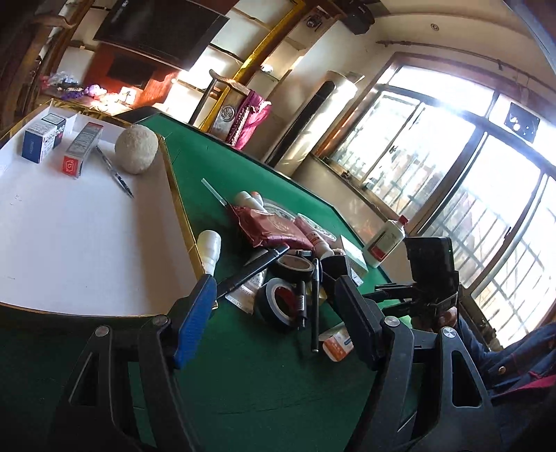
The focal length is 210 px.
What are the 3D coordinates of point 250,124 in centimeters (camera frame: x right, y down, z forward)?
(-15.7, -64.2, 122.1)

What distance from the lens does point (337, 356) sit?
20.5 cm

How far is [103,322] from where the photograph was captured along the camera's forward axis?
103 mm

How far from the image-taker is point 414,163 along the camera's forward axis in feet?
4.685

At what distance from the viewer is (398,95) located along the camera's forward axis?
1612 millimetres

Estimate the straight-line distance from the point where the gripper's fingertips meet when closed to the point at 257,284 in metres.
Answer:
0.122

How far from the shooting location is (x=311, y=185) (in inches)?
82.12

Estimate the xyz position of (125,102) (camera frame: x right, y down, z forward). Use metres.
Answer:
(-1.531, -1.279, 1.513)

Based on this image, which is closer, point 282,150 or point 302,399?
point 302,399

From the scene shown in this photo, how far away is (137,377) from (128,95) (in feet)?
8.015

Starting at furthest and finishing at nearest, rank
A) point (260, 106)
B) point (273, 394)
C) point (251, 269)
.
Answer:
point (260, 106) → point (251, 269) → point (273, 394)

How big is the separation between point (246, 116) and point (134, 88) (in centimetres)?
147.6

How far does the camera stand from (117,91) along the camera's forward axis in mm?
1395

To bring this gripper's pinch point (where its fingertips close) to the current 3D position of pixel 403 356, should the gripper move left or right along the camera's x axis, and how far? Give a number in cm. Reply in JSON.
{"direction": "right", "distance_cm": 4.4}

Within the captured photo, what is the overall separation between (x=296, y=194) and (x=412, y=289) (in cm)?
56.2

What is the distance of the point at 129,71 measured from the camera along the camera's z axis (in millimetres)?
1328

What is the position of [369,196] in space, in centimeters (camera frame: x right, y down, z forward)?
(79.0, -26.0, 167.5)

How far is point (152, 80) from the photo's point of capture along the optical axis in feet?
4.895

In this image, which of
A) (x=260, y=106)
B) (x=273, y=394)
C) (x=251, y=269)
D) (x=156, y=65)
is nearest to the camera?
(x=273, y=394)

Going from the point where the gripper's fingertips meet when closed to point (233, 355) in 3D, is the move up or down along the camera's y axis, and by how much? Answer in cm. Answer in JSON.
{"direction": "down", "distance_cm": 8.1}

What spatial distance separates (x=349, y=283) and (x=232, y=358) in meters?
0.133

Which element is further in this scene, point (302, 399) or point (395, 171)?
point (395, 171)

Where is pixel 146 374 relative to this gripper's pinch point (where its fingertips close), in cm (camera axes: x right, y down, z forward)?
(-4.0, 1.0, -8.5)

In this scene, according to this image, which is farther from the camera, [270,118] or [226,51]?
[270,118]

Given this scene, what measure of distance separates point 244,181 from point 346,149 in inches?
73.20

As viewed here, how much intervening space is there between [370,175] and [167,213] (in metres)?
1.832

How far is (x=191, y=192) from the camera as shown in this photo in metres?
0.348
